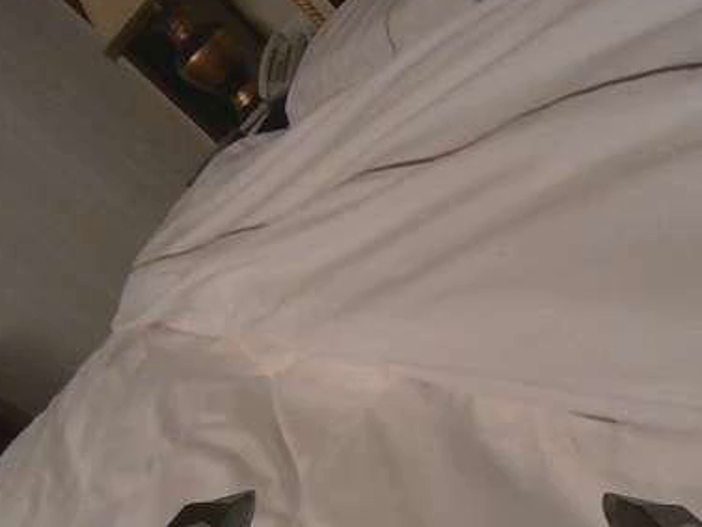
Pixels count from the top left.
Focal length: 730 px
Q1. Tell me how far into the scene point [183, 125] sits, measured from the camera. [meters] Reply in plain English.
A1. From where the picture was taken, point [183, 125] is about 3.61 m away.

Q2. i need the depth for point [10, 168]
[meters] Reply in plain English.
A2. Point [10, 168] is at a depth of 3.28 m.

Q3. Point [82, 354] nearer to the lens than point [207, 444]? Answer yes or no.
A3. no

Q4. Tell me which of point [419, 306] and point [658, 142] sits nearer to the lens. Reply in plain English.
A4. Checking point [419, 306] against point [658, 142], the one with less depth is point [658, 142].

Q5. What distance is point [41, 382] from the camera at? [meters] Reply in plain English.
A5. The distance between the lens and point [41, 382] is 3.28 m.

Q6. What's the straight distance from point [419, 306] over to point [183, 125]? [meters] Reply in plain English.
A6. In the real scene, point [419, 306] and point [183, 125] are separated by 3.32 m, point to point.

